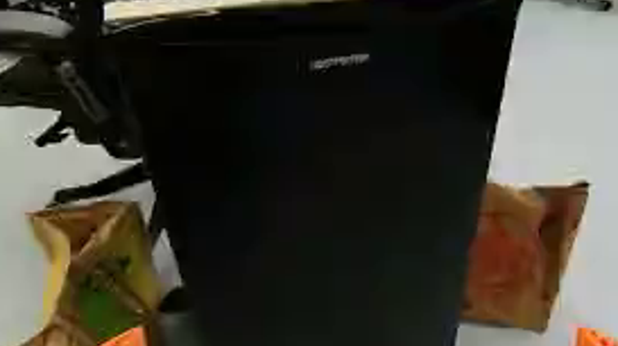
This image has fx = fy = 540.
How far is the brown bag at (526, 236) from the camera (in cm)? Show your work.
Real size ≈ 31.6 cm
Opposite edges: (507, 324), (537, 187)
Apparent size = √((537 - 507)² + (324 - 187)²) = 140 px
Distance from the camera = focal length × real size / apparent size = 540 × 31.6 / 140 = 121.9 cm
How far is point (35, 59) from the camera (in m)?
1.151
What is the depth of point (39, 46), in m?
0.951
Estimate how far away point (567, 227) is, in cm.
111.6
